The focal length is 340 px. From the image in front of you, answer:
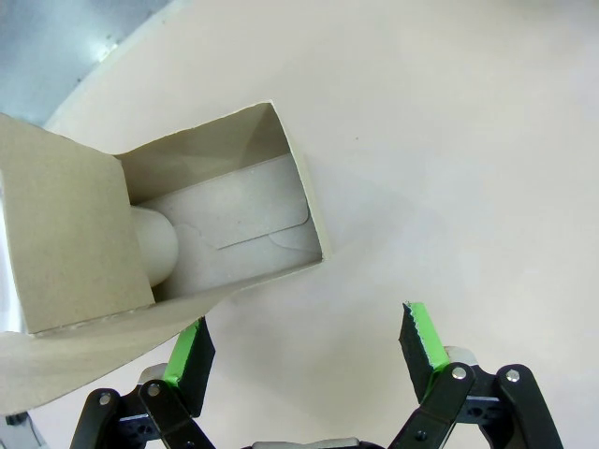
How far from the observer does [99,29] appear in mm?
1382

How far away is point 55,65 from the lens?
55.68 inches

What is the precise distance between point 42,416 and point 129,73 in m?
0.40

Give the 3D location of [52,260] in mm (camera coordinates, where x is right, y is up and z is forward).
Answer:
(-91, -11, 102)

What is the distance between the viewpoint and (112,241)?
0.469ft

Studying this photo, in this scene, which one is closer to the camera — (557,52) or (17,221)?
(17,221)

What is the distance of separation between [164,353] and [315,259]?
148 mm

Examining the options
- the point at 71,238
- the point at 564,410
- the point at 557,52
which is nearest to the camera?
the point at 71,238

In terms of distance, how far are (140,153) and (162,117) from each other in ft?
0.37

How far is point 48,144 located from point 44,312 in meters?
0.07

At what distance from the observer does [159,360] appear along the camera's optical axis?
0.25 meters

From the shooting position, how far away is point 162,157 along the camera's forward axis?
7.49 inches

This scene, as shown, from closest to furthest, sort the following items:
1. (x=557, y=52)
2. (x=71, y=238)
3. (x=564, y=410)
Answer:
(x=71, y=238), (x=564, y=410), (x=557, y=52)

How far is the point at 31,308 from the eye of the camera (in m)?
0.09

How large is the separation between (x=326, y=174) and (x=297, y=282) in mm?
81

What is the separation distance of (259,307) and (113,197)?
13.3 centimetres

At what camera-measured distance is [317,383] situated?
0.23 metres

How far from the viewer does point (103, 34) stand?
1.37m

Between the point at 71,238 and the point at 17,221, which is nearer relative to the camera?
the point at 17,221

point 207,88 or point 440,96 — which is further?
point 207,88

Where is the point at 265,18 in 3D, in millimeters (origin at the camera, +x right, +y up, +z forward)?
(-31, 190, 263)

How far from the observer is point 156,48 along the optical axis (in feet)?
0.91

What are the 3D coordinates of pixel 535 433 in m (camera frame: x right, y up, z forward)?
(0.061, -0.053, 0.061)
